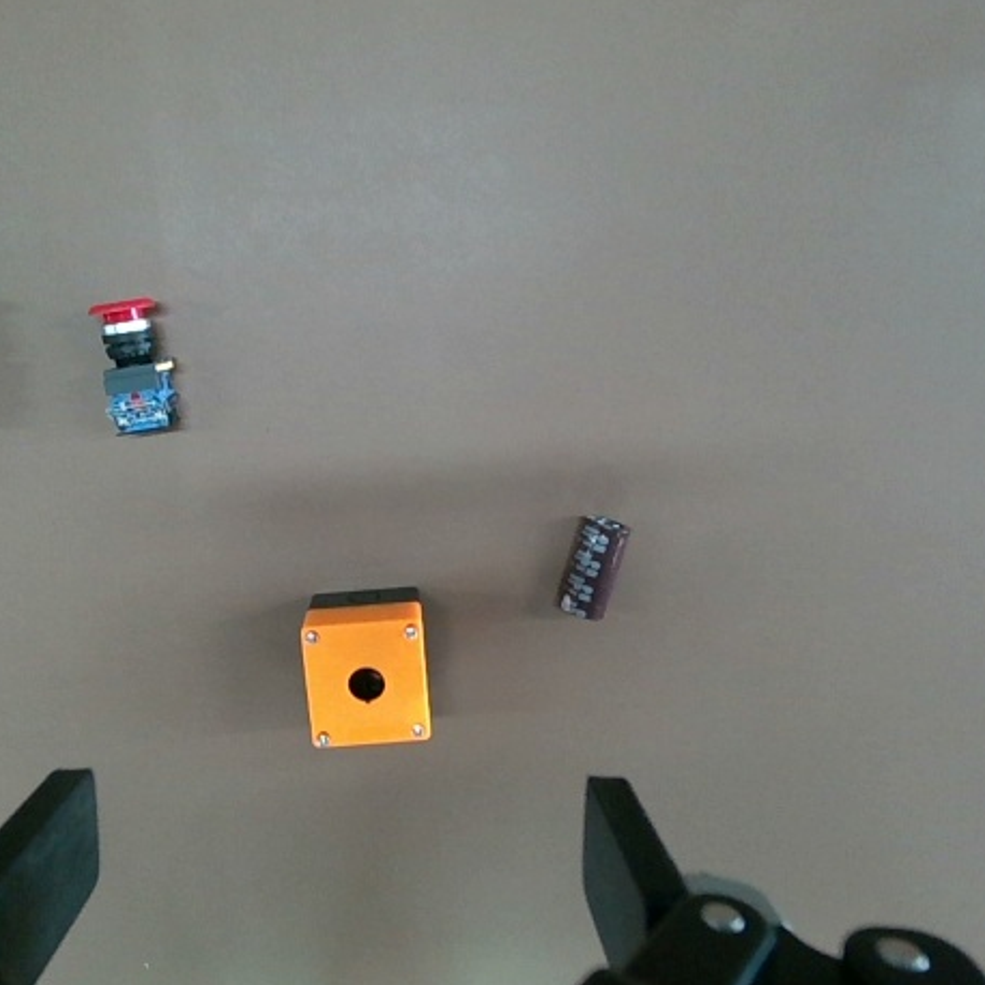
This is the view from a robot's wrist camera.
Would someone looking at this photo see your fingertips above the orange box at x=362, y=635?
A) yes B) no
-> B
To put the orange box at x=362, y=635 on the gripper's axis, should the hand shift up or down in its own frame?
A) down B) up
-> A
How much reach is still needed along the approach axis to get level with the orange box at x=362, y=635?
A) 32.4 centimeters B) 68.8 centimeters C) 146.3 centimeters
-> A
